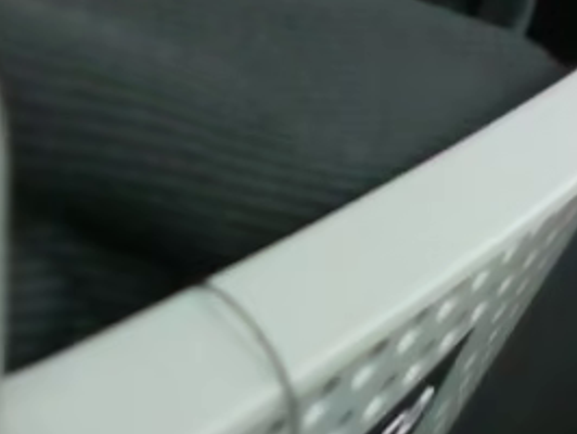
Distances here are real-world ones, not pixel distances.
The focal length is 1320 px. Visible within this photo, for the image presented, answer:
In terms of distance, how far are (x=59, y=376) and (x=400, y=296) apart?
29mm

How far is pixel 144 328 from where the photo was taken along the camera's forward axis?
7.9 centimetres

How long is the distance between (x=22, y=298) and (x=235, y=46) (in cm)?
3.4

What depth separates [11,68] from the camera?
83mm

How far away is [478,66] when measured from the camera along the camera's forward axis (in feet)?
0.449

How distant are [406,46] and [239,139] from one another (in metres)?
0.036

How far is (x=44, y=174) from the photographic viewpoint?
8.4 cm

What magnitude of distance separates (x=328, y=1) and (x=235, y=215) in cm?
3.8

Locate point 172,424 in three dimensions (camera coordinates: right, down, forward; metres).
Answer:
(-0.006, 0.012, 0.073)

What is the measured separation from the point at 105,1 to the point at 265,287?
0.090 feet

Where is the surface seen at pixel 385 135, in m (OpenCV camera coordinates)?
(0.008, -0.007, 0.115)

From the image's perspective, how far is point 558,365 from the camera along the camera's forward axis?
1.215 feet

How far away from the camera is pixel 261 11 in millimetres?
116

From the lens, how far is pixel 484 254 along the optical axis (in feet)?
0.344

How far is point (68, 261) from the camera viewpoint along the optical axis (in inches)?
3.39

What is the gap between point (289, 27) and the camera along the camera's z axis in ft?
0.385

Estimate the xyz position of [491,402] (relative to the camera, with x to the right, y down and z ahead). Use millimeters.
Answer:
(52, 48, 343)

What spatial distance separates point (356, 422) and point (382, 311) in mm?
53
